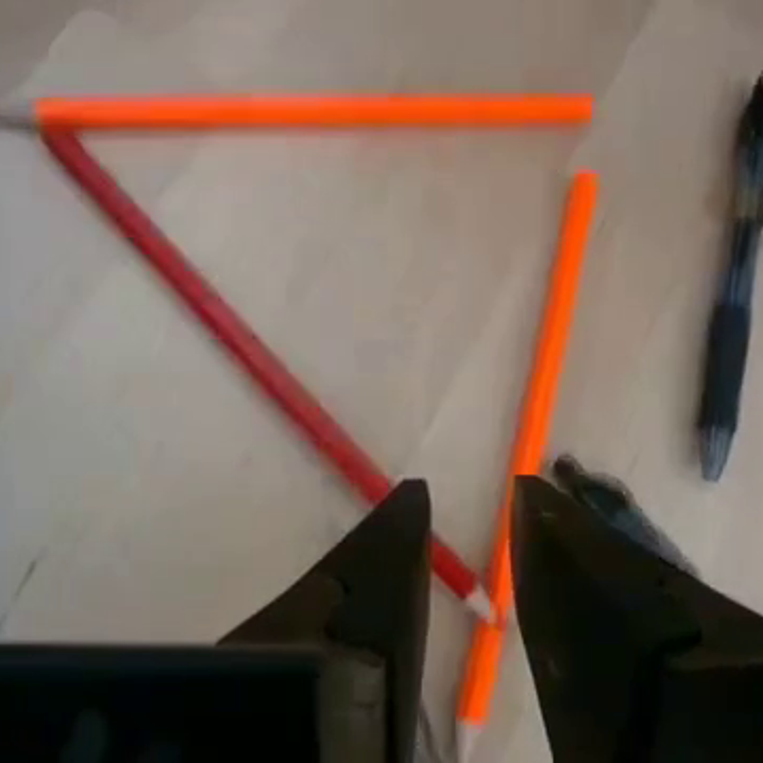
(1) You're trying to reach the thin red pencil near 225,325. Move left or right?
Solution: left
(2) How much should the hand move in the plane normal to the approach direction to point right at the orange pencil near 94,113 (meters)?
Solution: 0.088 left, 0.062 up
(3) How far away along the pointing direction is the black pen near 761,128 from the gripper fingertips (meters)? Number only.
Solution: 0.146
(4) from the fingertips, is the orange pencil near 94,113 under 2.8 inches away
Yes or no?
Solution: no
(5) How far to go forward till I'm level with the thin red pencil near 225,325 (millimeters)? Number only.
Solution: 73
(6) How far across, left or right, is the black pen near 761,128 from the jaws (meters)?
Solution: 0.112 right
